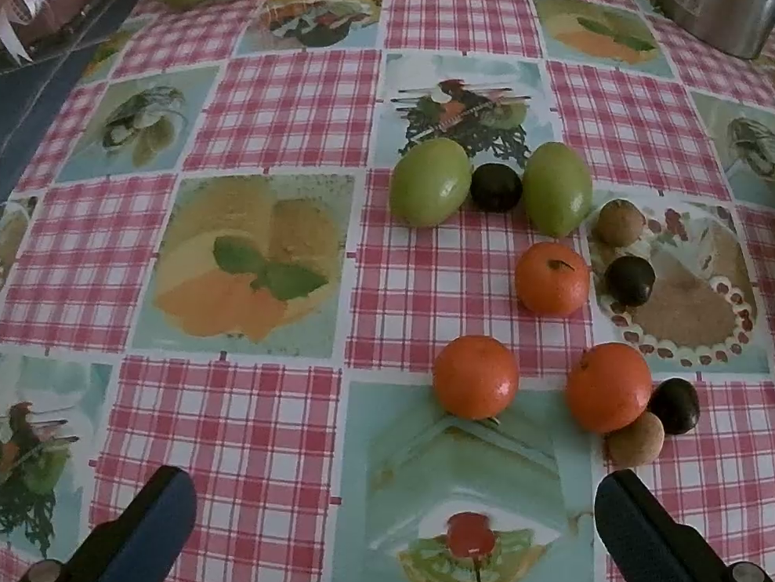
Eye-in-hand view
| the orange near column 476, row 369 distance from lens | 20 centimetres |
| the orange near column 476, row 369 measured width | 4 centimetres |
